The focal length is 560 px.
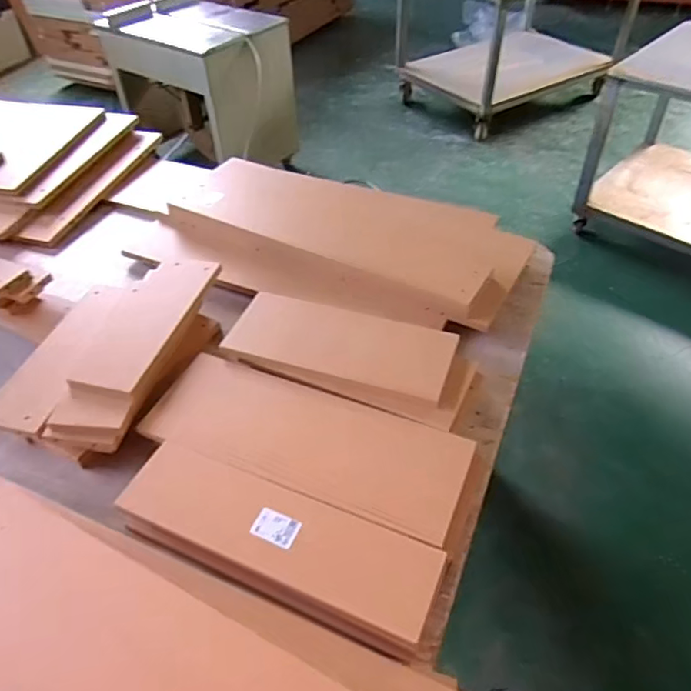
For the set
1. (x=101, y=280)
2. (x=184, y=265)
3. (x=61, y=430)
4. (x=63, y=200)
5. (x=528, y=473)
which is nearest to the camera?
(x=61, y=430)

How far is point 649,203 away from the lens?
7.998 ft

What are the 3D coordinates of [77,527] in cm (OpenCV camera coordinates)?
(-35.6, 24.1, 74.4)

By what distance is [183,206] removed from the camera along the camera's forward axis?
4.149 feet

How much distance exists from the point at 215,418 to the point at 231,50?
2002mm

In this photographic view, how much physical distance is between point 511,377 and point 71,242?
3.407 ft

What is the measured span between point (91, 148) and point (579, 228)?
199.6 centimetres

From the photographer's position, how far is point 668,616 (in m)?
1.41

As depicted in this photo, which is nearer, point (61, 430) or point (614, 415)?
point (61, 430)

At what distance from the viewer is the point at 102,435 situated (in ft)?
2.78

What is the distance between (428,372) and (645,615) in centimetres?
102.7

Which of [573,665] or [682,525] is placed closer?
[573,665]

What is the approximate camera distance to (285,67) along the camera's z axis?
2531 millimetres

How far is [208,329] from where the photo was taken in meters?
1.07

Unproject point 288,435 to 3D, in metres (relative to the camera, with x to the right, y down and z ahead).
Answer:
(-0.088, 0.139, 0.860)

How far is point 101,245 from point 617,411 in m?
1.60

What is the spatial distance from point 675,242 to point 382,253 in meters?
1.77

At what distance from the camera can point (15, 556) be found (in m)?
0.71

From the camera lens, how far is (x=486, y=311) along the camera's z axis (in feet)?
3.47

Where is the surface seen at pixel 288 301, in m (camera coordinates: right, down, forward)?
(-0.101, -0.079, 1.004)

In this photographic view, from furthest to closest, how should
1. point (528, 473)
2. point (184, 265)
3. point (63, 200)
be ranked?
point (528, 473) > point (63, 200) > point (184, 265)

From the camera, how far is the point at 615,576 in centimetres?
147.9

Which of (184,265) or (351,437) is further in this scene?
(184,265)
